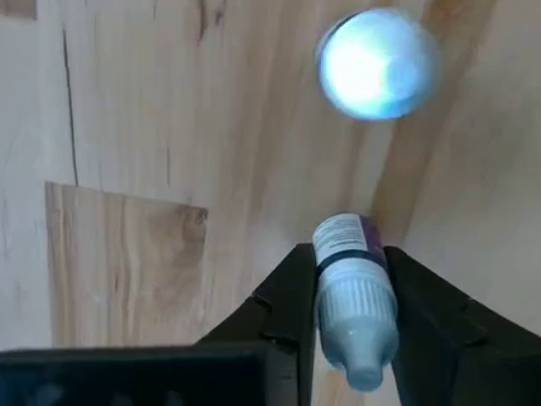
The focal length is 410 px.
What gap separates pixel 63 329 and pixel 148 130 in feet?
0.240

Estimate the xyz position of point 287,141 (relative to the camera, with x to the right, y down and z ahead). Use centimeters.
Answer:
(0.5, -1.6, 10.7)

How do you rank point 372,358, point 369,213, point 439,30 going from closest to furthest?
1. point 372,358
2. point 439,30
3. point 369,213

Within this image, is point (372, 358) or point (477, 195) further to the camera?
point (477, 195)

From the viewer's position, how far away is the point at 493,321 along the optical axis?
63 millimetres

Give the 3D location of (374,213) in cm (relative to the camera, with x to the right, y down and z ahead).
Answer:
(2.9, 0.3, 11.2)

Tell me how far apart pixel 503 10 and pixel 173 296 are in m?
0.118

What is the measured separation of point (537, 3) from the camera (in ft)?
0.288

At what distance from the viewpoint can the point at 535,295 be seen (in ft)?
0.387

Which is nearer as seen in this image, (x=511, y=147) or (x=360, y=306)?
(x=360, y=306)

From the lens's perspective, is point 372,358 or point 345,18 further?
point 345,18

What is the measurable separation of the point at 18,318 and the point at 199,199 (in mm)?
73

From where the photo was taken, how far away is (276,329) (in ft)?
0.207

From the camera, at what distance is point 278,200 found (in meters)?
0.114

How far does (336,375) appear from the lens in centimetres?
13.7

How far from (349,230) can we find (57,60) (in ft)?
0.270

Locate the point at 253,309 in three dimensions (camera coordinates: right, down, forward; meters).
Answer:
(-0.003, 0.018, 0.070)

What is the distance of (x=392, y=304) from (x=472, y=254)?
50 mm

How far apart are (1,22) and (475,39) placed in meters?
0.112

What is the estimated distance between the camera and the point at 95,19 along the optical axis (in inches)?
3.93

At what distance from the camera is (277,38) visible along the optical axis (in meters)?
0.097

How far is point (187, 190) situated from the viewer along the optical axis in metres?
0.115

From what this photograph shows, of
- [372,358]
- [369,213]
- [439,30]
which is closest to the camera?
[372,358]
